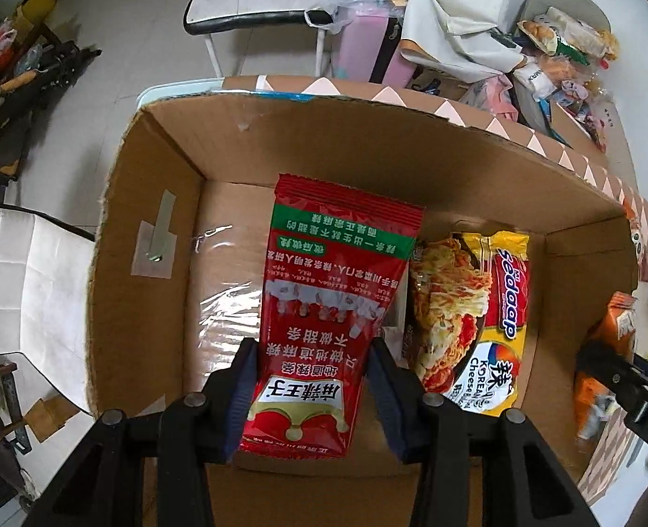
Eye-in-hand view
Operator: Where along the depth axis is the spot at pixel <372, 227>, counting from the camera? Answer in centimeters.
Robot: 10.1
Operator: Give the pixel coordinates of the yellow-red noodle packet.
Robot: <471, 316>
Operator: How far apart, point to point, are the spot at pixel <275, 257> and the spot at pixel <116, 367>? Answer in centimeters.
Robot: 10.3
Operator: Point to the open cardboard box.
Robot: <148, 241>
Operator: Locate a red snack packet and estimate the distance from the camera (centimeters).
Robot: <331, 297>, 10.5 centimeters
